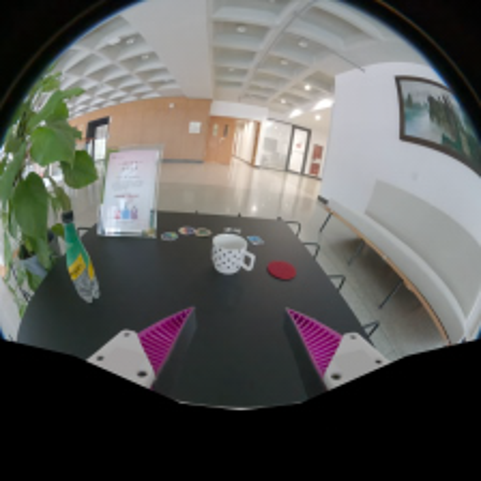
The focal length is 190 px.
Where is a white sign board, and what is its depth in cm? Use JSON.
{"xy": [132, 194], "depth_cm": 56.8}
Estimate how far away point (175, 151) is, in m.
6.581
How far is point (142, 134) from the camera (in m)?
5.979
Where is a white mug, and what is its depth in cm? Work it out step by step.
Pixel: (230, 254)
Opposite edges: (211, 253), (252, 253)
Apparent span = 252 - 211 = 41 px
Physical span ≈ 10.5 cm
Depth = focal length · physical span / apparent span = 190 · 10.5 / 41 = 48.7 cm
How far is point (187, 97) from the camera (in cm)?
561.0
